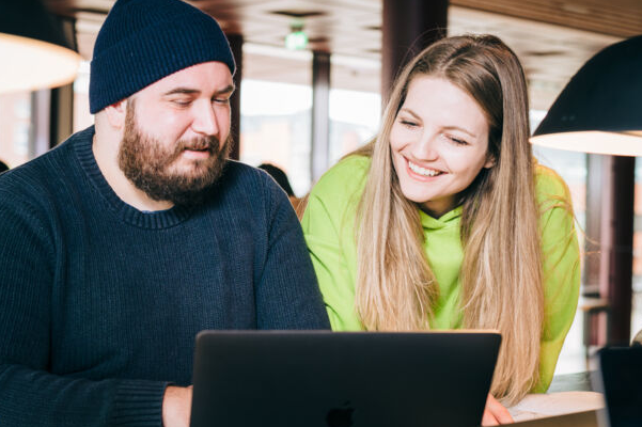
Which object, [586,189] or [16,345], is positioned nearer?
[16,345]

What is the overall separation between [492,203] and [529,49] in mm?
6388

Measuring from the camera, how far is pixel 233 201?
167 centimetres

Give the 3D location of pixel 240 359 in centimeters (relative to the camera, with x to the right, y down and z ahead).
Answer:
(-9, 16, 87)

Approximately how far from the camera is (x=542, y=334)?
1.88m

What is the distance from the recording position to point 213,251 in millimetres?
1571

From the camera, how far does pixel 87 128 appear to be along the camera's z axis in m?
1.60

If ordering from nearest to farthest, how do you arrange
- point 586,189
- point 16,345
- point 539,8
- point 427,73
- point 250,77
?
point 16,345
point 427,73
point 539,8
point 250,77
point 586,189

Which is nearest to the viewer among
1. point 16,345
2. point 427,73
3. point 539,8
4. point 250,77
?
point 16,345

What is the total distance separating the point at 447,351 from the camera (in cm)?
97

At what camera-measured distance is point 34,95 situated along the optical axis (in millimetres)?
7011

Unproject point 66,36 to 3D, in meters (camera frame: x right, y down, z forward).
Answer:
(-0.36, -0.25, 1.13)

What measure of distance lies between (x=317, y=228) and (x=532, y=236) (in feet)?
1.59

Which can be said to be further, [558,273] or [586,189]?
[586,189]

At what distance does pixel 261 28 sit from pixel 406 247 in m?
5.32

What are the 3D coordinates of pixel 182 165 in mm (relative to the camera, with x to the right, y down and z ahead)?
(-254, -87, 1485)

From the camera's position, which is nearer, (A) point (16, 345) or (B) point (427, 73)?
(A) point (16, 345)

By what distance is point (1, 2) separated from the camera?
3.22 feet

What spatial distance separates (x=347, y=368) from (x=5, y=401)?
56 centimetres

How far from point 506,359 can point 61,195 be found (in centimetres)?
96

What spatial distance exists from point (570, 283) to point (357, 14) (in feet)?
15.7

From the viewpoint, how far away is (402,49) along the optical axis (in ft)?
15.0

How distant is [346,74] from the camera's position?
8705 mm
